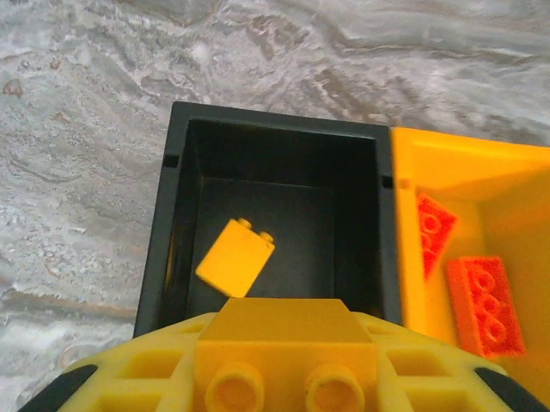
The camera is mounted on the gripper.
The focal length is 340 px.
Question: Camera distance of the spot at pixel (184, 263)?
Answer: 196 millimeters

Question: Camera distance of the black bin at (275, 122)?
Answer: 180 millimeters

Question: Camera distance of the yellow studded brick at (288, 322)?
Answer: 64 millimeters

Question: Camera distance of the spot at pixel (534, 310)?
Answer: 212 millimeters

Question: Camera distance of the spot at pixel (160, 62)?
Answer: 271 millimeters

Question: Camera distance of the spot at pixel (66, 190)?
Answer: 231 millimeters

